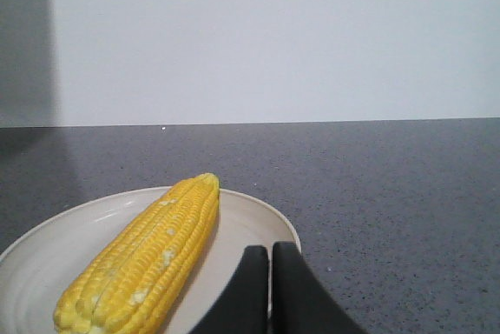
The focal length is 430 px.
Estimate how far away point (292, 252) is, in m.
0.11
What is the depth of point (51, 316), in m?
0.25
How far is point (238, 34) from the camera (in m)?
0.60
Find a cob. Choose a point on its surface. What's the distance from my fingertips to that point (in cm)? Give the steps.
Where the fingertips would meet: pixel (268, 270), depth ≈ 12.0 cm
Cob: pixel (142, 265), depth ≈ 24.5 cm
Forward = object depth - fingertip depth = 24.5 - 12.0 = 12.5 cm
Right of the fingertips ≈ -7.1 cm
Down from the fingertips ≈ 2.8 cm
Straight-line distance = √(forward² + right² + down²) = √(12.5² + (-7.1)² + 2.8²) = 14.6 cm
